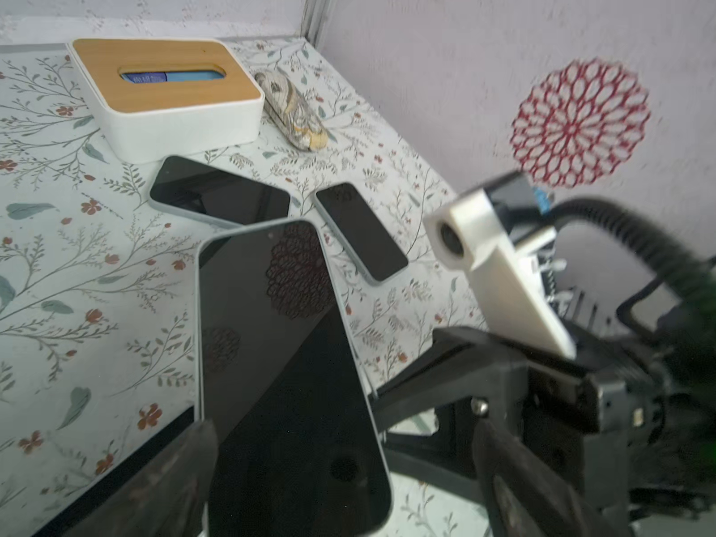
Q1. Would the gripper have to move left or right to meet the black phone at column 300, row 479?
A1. Left, as far as I can tell.

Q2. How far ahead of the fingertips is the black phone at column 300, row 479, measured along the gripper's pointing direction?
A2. Around 1.0 cm to go.

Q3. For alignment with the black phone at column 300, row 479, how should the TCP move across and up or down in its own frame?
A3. The gripper should go 2.0 cm to the left and 4.0 cm down.

